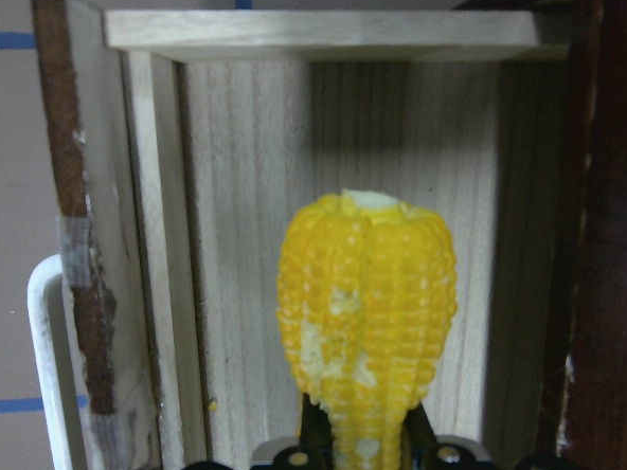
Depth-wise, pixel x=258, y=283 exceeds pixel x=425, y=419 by 91 millimeters.
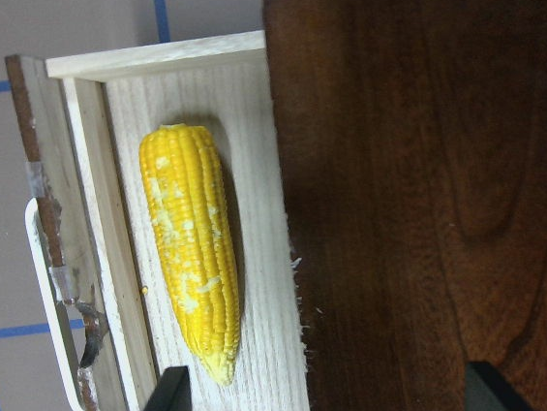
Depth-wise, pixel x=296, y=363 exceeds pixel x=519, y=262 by 112 millimeters.
